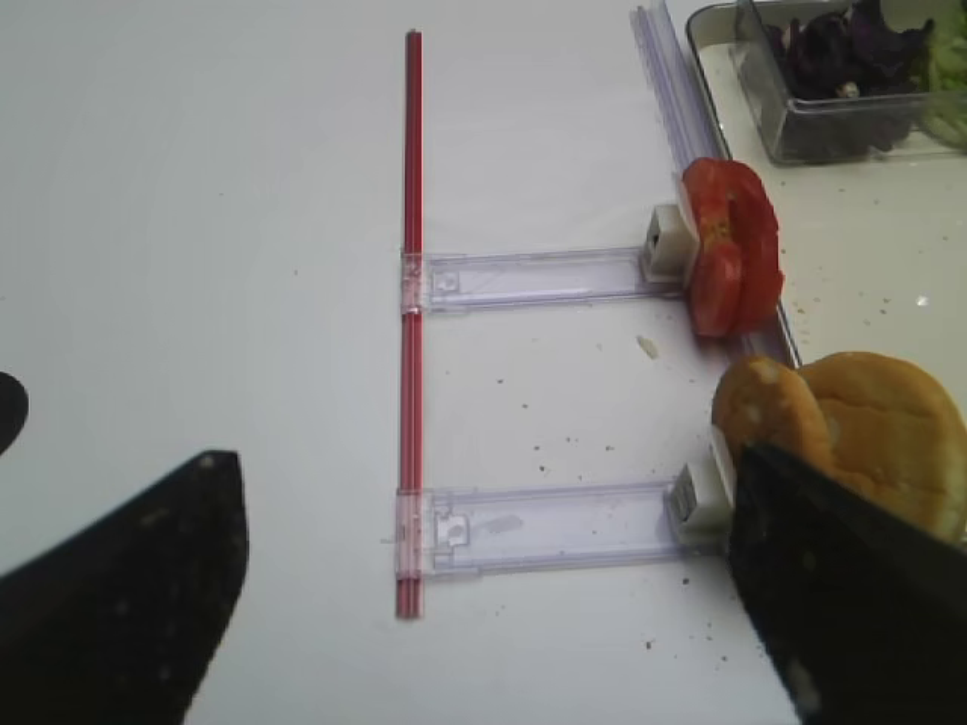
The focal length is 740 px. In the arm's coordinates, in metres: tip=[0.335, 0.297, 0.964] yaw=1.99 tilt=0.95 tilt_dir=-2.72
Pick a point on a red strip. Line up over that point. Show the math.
Red strip: at (411, 385)
Where the gripper would land: (485, 687)
Gap right in the picture ≈ -0.037 m
Gap up in the picture ≈ 0.138 m
Picture right, in the arm's axes = (cos(yaw), sin(yaw)) = (cos(1.99), sin(1.99)) = (-0.407, 0.913)
Picture up, in the arm's axes = (-sin(yaw), cos(yaw)) = (-0.913, -0.407)
Move = gap right * picture right + gap up * picture up = -0.037 * (-0.407, 0.913) + 0.138 * (-0.913, -0.407) = (-0.111, -0.090) m
Target = tip + move = (0.335, 0.297) + (-0.111, -0.090) = (0.224, 0.207) m
Distance to move = sqrt((-0.111)^2 + (-0.090)^2) = 0.143 m
Lined up before the move (within 0.02 m)? 0.143 >= 0.02, so no
